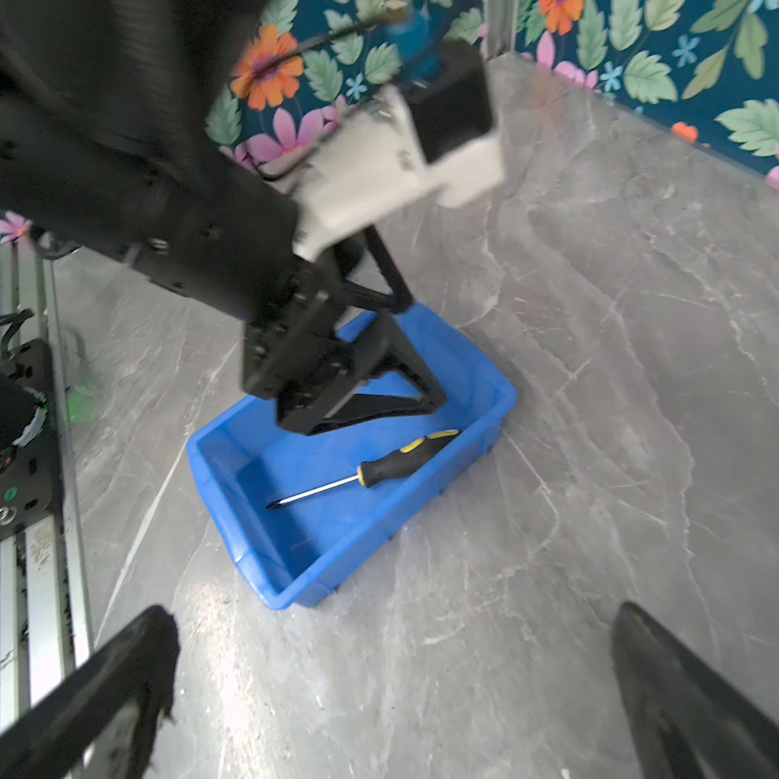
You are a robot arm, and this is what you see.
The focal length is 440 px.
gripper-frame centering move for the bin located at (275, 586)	2.5 inches left, then 5.3 inches down.
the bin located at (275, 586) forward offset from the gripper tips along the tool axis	4.6 inches.
